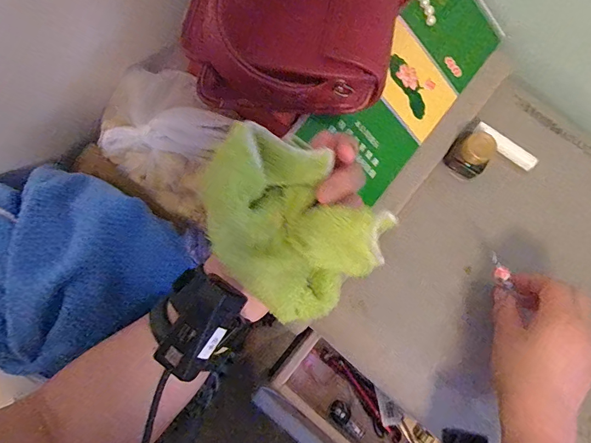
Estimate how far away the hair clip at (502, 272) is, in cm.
36.6
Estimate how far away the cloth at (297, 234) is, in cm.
24.9
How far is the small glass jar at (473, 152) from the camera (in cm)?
41.1
